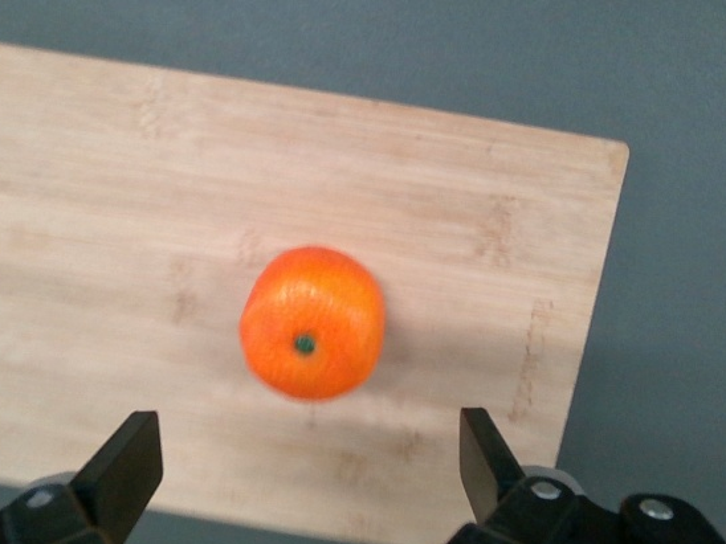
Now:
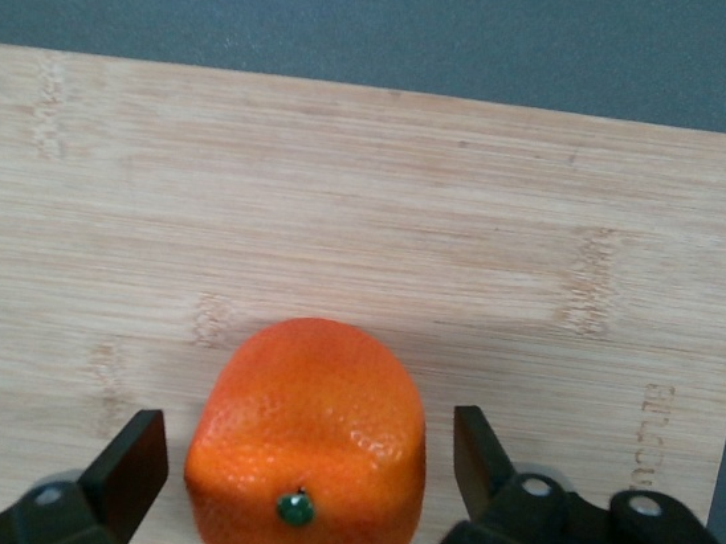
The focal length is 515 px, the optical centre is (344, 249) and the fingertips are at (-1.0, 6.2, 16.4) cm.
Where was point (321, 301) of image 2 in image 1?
[322, 237]
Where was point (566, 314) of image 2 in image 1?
[482, 252]
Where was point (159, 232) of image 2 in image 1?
[218, 189]
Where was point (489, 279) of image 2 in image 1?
[433, 227]
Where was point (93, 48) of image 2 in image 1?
[176, 64]
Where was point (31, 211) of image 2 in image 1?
[135, 173]
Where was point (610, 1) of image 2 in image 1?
[520, 44]
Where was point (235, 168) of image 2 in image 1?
[269, 149]
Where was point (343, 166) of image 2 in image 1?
[340, 150]
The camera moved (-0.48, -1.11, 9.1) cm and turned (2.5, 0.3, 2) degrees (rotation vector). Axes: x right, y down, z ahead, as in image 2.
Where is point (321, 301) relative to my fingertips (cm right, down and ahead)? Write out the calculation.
Same point in image 1: (322, 237)
Lens distortion: small
With the camera's turn undone = (322, 237) rotated by (-2.5, -0.3, -2) degrees = (319, 260)
Parallax in y = 260 - 301 = -41 px
Pixels from centre = 260 - 249 = 11 px
Depth = (focal length × move down - pixels from centre × move ahead) / parallax = (515 × (-1.11) - 11 × 9.1) / (-41) = (-571.65 - 100.1) / (-41) = -671.75 / (-41) = 16.4 cm
Right of the camera = (x - centre x) × depth / focal length = (321 - 344) × 16.4 / 515 = -0.7 cm
Down from the camera = (y - centre y) × depth / focal length = (301 - 249) × 16.4 / 515 = 1.7 cm
From the fingertips = (right, down, depth) - fingertips = (-0.7, 1.7, 16.4) - (-1.0, 6.2, 16.4) = (0.3, -4.5, 0.0) cm
Would closing now pinch that exact spot? no
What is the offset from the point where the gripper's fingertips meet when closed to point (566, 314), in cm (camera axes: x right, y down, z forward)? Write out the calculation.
Same point in image 1: (482, 252)
Lens distortion: small
With the camera's turn undone = (482, 252) rotated by (-2.5, -0.3, -2) degrees = (480, 270)
Parallax in x = 480 - 566 = -86 px
Pixels from centre = 480 - 344 = 136 px
Depth = (focal length × move right - pixels from centre × move ahead) / parallax = (515 × (-0.48) - 136 × 9.1) / (-86) = (-247.2 - 1237.6) / (-86) = -1484.8 / (-86) = 17.3 cm
Right of the camera = (x - centre x) × depth / focal length = (566 - 344) × 17.3 / 515 = 7.5 cm
Down from the camera = (y - centre y) × depth / focal length = (314 - 249) × 17.3 / 515 = 2.2 cm
From the fingertips = (right, down, depth) - fingertips = (7.5, 2.2, 17.3) - (-1.0, 6.2, 16.4) = (8.5, -4.0, 0.9) cm
Would closing now pinch that exact spot? no
